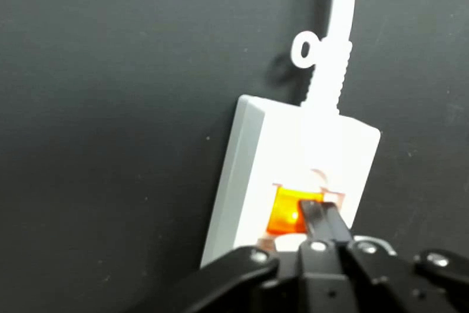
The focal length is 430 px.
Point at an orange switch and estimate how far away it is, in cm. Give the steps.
Pixel: (287, 219)
Endpoints: (289, 232), (301, 191)
Span in the image = √((301 − 289)² + (232 − 191)²) = 43 px
Actual span ≈ 1.7 cm
Depth = focal length × actual span ÷ span in the image = 430 × 1.7 ÷ 43 = 17.0 cm
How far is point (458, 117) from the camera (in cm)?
22.3
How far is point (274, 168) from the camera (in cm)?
16.0
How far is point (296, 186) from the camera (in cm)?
16.5
